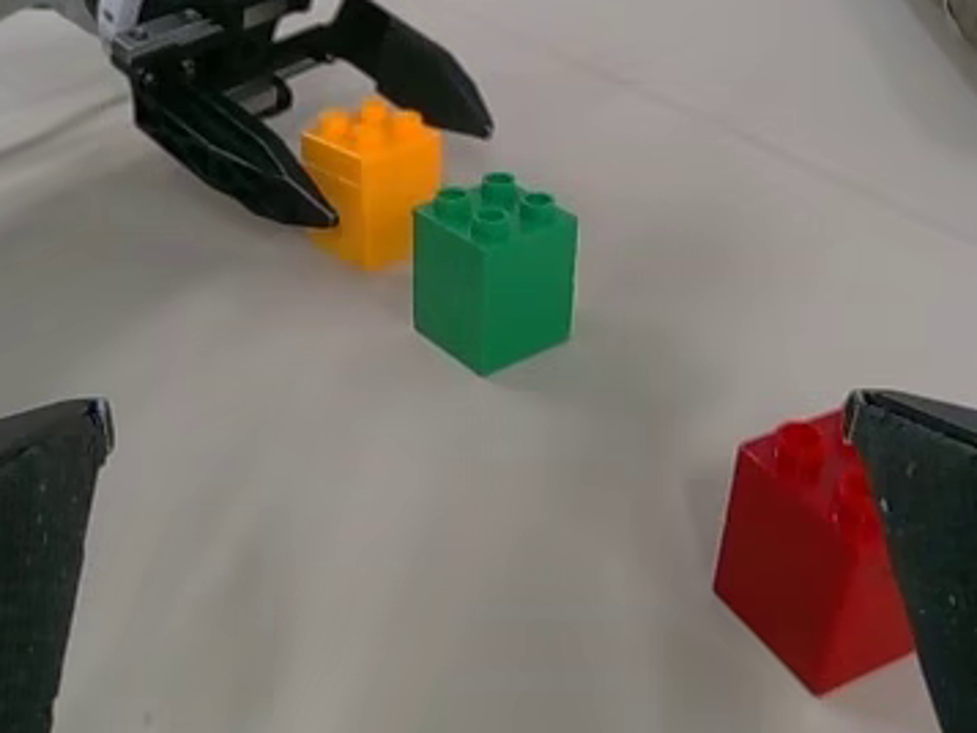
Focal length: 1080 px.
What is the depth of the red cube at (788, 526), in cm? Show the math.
Real size ≈ 4.8 cm
Edges: (760, 440), (842, 686)
Apparent size = √((842 − 760)² + (686 − 440)²) = 259 px
Depth = focal length × real size / apparent size = 1080 × 4.8 / 259 = 20.0 cm
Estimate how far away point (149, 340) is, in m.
0.303
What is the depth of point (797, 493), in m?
0.190
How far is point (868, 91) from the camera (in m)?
0.466
